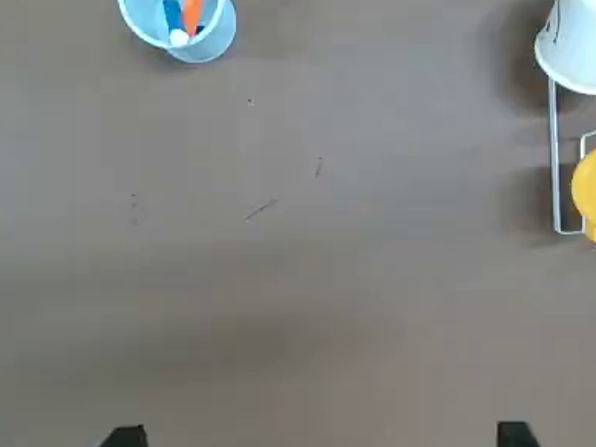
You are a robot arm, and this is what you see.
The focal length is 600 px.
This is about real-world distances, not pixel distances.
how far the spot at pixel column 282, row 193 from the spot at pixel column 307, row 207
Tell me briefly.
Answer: That's roughly 2.9cm.
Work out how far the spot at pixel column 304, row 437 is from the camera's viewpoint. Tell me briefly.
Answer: Its depth is about 64.8cm.
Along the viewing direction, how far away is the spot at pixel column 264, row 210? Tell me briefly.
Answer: Roughly 62.5cm from the viewpoint.
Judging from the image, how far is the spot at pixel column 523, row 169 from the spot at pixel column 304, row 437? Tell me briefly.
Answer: About 37.2cm.
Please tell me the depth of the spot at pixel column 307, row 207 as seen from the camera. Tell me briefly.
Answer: It's 62.1cm away.
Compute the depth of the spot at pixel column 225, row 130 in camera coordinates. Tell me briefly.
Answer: Somewhere near 61.9cm.
